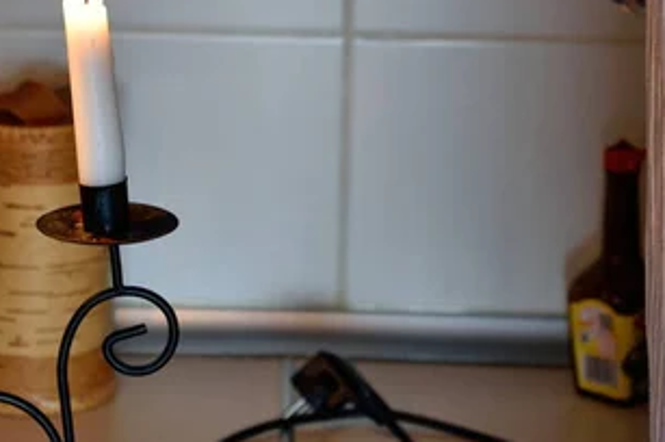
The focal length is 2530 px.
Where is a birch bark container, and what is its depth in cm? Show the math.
Pixel: (18, 256)
Endpoints: (5, 96), (44, 408)
Apparent span = √((44 − 5)² + (408 − 96)²) = 314 px
Real span ≈ 23.7 cm
Depth = focal length × real span ÷ apparent span = 2530 × 23.7 ÷ 314 = 191.0 cm
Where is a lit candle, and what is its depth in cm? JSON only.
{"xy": [92, 74], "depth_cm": 141.3}
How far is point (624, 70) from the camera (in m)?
2.042
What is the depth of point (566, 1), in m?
2.030
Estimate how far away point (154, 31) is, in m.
2.030
